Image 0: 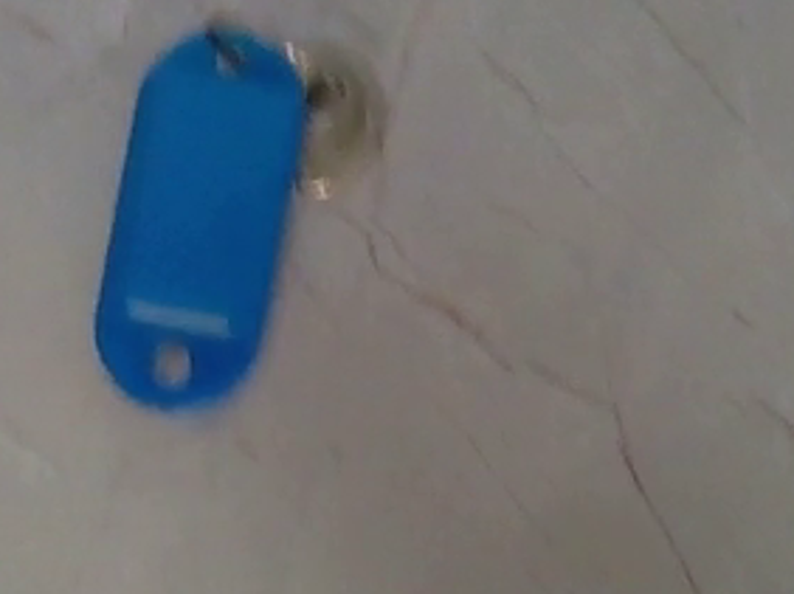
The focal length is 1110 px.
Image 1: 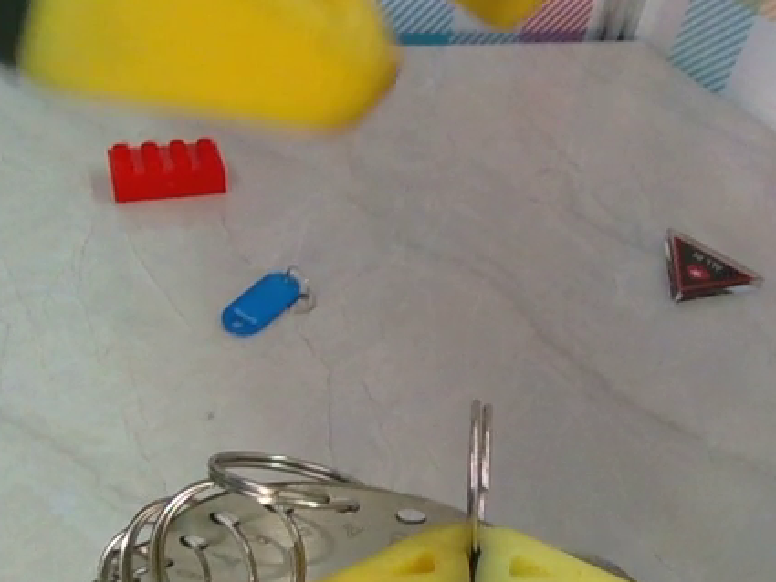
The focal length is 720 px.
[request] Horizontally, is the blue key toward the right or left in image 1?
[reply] left
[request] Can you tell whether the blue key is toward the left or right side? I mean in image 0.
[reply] left
